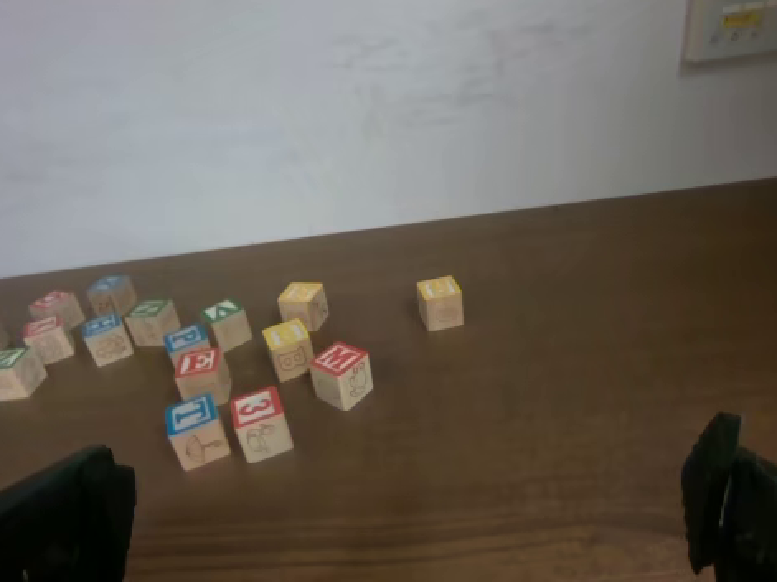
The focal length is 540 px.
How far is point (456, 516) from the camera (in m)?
0.279
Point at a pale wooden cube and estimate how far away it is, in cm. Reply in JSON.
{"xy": [14, 375], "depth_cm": 41.6}
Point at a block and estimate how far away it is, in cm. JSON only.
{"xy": [259, 422], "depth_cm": 32.2}
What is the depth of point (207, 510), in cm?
30.3
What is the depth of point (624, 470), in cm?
29.1
